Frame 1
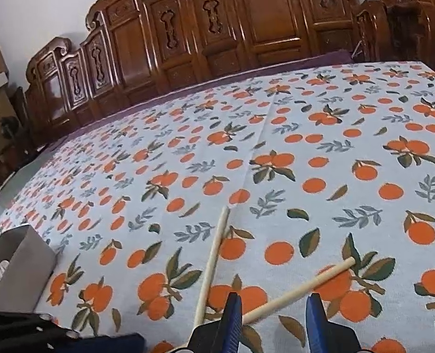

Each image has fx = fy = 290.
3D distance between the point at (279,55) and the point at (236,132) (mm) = 904
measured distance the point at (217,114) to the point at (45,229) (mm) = 337
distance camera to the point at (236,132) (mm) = 394
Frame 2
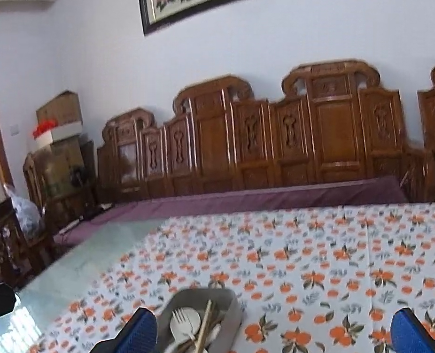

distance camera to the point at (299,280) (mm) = 529
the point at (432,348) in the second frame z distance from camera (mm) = 60
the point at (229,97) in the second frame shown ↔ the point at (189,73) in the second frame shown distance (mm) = 349
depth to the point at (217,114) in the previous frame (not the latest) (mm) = 483
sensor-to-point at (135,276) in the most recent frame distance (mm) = 717
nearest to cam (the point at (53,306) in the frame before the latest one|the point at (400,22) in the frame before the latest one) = point at (53,306) in the frame before the latest one
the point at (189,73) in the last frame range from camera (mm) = 1794
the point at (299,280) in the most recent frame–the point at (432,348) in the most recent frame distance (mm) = 501
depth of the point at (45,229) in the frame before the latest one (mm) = 399
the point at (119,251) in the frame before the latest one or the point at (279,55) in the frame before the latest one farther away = point at (279,55) in the frame before the latest one
